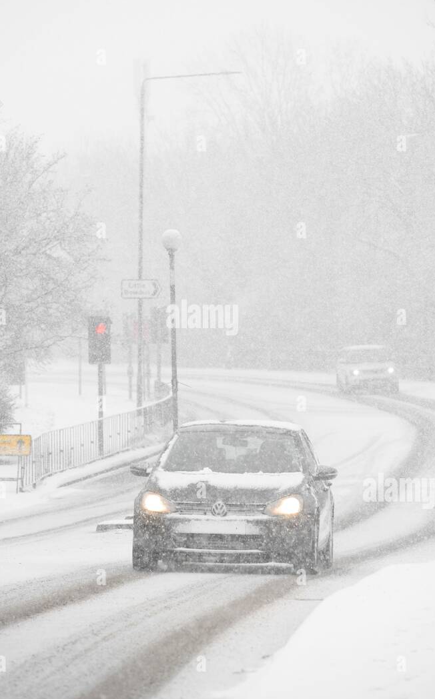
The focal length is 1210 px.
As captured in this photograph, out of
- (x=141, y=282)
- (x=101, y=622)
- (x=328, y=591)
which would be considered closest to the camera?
(x=101, y=622)

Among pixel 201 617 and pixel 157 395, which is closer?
pixel 201 617

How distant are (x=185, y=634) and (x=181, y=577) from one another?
308cm

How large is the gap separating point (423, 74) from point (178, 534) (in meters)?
59.4

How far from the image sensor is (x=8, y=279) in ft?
111

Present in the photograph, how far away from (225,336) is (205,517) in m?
64.3

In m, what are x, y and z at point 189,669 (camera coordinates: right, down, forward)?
(-0.17, 1.96, 7.37)

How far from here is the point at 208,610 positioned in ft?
31.3

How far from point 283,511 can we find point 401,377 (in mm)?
49252

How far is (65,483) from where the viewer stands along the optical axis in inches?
995

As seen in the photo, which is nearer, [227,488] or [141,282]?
[227,488]

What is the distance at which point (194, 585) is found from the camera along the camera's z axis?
1102 centimetres

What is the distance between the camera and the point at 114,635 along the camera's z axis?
8461mm

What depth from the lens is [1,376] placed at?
107ft

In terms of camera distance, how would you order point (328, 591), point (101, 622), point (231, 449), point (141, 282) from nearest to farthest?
point (101, 622), point (328, 591), point (231, 449), point (141, 282)

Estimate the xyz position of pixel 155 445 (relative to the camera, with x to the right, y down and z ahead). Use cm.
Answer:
(-168, 261, 3292)

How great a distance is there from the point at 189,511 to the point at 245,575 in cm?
92

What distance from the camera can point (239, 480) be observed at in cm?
1180

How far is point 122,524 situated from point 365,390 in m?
32.4

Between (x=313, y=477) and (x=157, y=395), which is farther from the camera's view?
(x=157, y=395)

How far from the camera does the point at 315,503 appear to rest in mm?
11834

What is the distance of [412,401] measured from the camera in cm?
4497

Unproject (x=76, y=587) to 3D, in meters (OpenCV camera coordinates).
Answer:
(-1.27, 2.15, 10.86)
